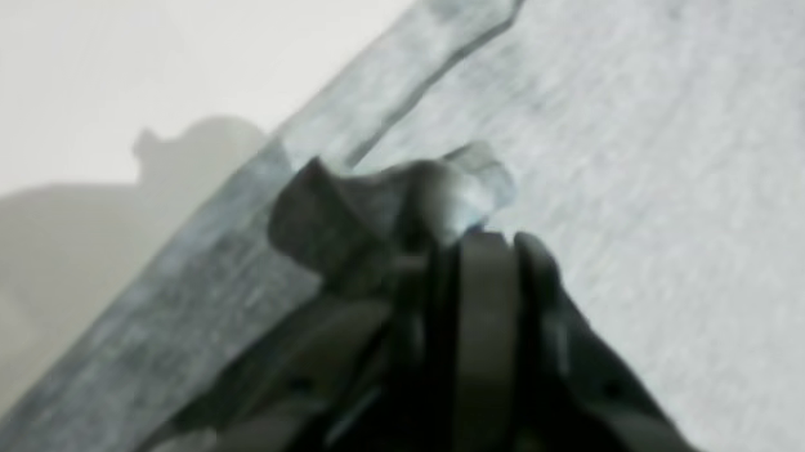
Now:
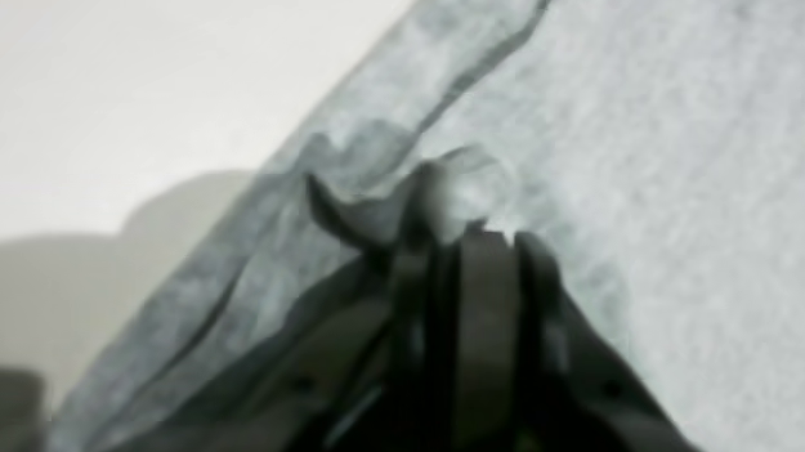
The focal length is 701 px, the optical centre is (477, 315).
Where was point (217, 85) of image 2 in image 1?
[284, 72]
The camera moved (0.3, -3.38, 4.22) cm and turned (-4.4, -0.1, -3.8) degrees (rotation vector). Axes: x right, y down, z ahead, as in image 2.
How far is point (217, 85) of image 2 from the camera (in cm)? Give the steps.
In image 1: (284, 72)
Lens distortion: small
Corrected for the turn = (284, 72) rotated by (4.4, 0.1, 3.8) degrees = (298, -3)
Disparity in y = -3 − 85 = -88 px
Pixels from centre = -3 − 315 = -318 px
Depth = (focal length × move down − pixels from centre × move ahead) ÷ disparity = (701 × (-3.38) − (-318) × 4.22) ÷ (-88) = (-2369.38 − (-1341.96)) ÷ (-88) = -1027.42 ÷ (-88) = 11.7 cm
